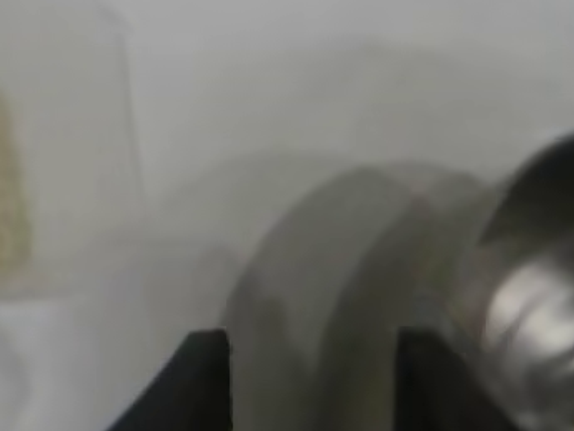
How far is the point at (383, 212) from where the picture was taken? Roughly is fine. 13 in.
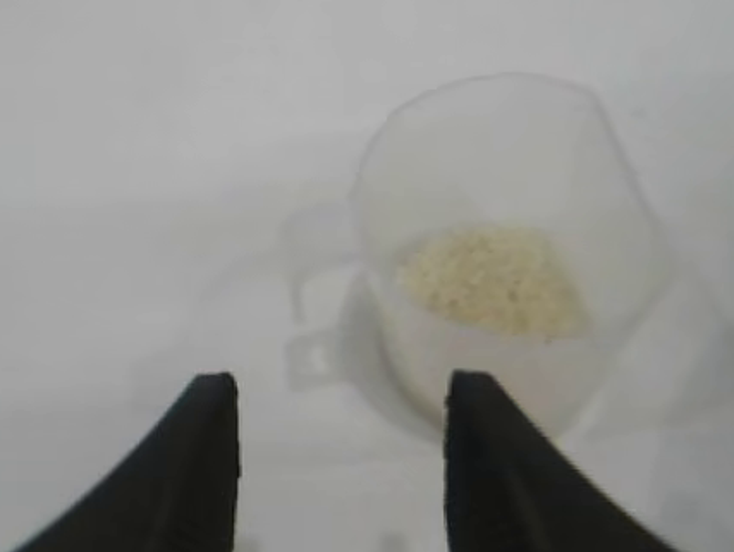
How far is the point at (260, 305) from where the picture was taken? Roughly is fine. 11 in.
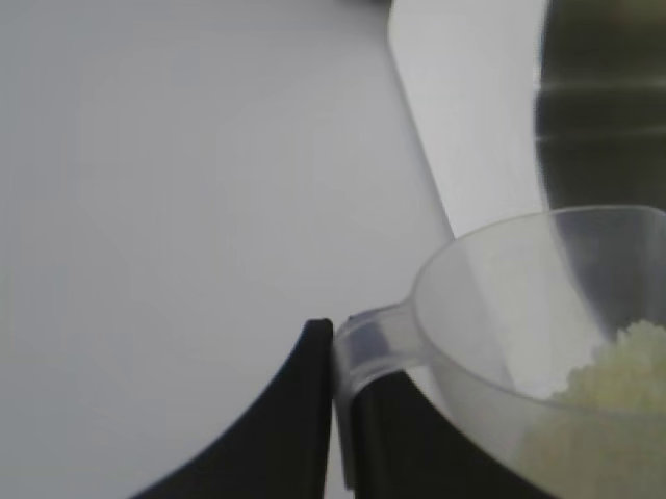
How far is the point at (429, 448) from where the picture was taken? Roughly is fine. 3 in.
